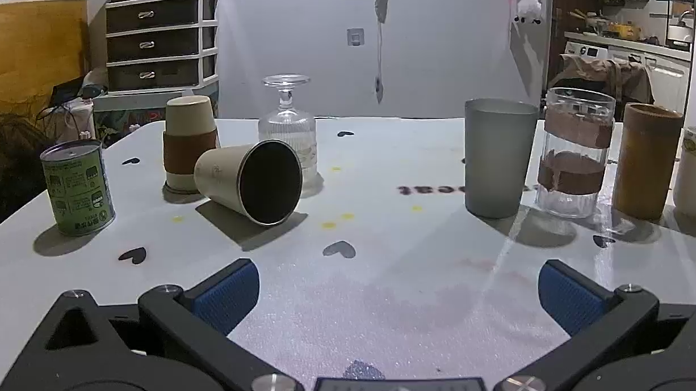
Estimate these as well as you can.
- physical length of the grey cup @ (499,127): 0.125 m.
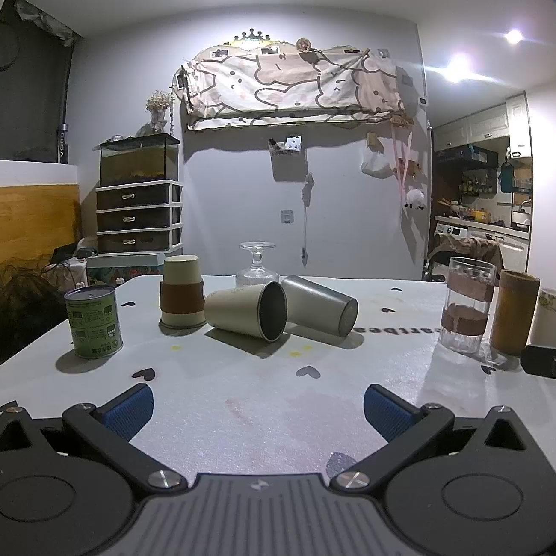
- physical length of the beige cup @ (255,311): 0.115 m.
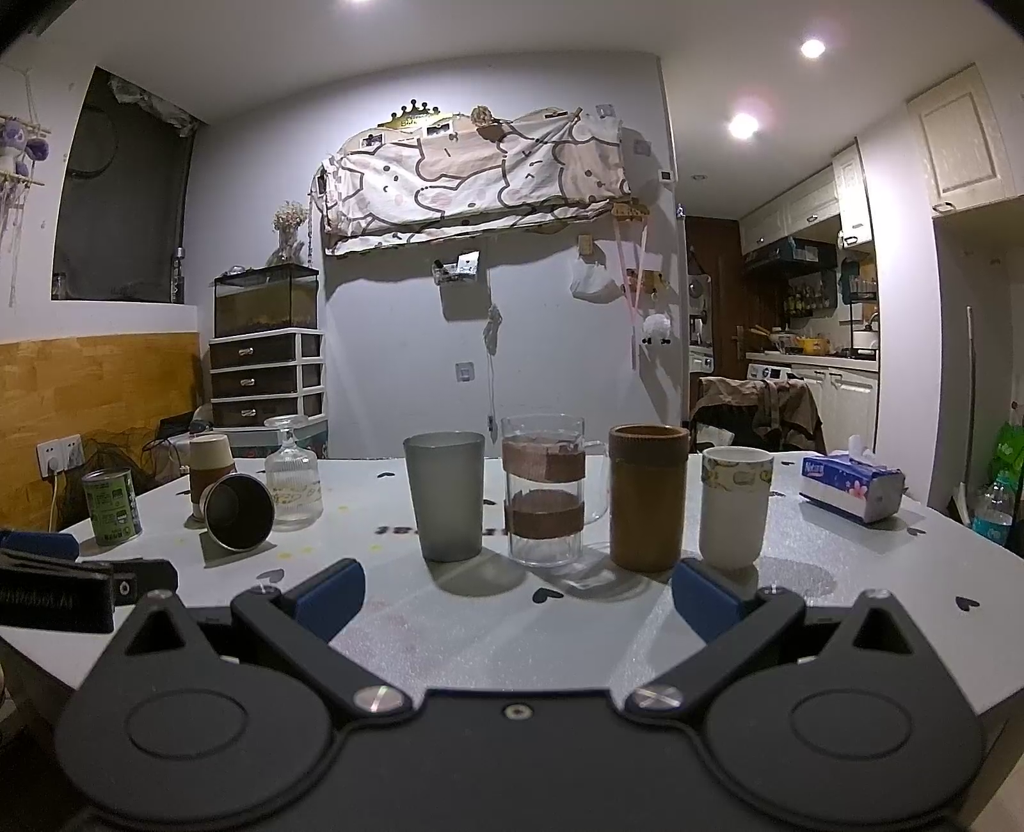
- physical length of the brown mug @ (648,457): 0.133 m.
